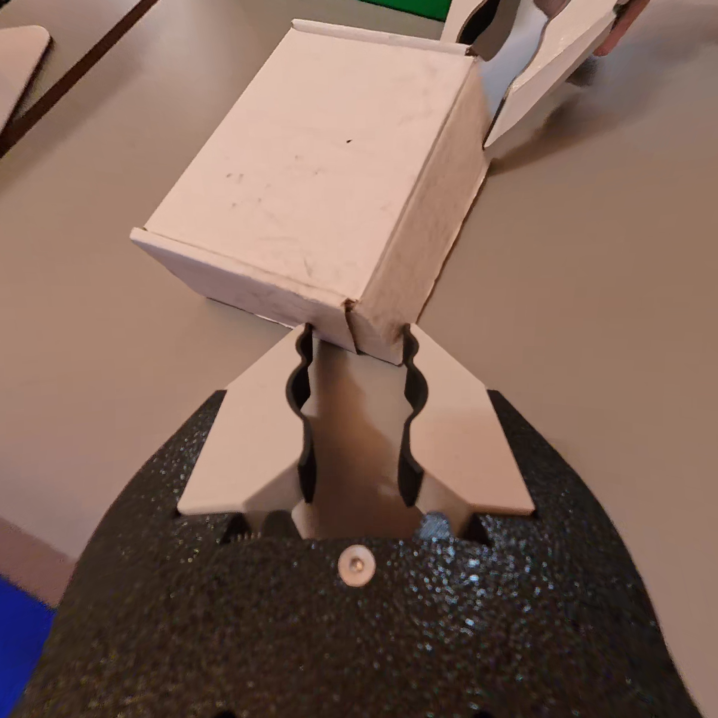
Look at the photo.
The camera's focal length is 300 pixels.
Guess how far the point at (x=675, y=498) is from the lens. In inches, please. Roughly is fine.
5
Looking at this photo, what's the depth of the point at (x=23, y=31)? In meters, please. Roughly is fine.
0.29
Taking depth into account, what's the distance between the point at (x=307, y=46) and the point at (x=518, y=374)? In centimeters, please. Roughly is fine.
21
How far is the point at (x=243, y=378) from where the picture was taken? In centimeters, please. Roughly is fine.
10
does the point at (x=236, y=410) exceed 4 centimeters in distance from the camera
Yes
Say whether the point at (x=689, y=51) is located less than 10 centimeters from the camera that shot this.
No
